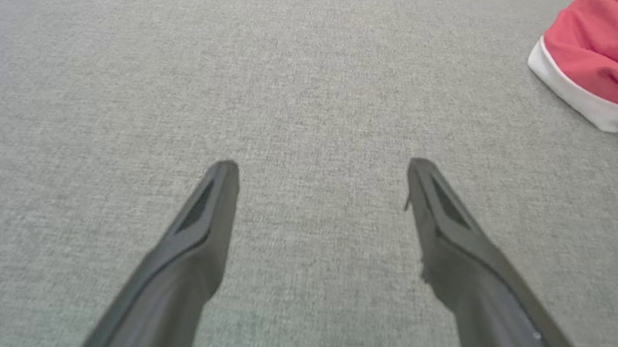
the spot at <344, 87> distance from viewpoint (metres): 0.22
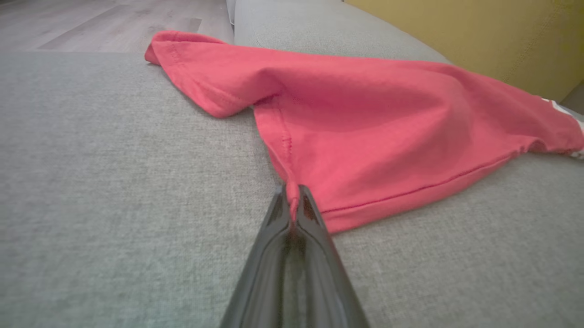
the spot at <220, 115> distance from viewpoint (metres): 0.14
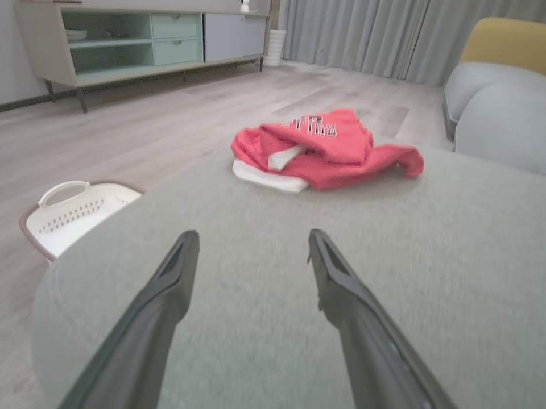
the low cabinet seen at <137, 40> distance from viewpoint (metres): 1.60
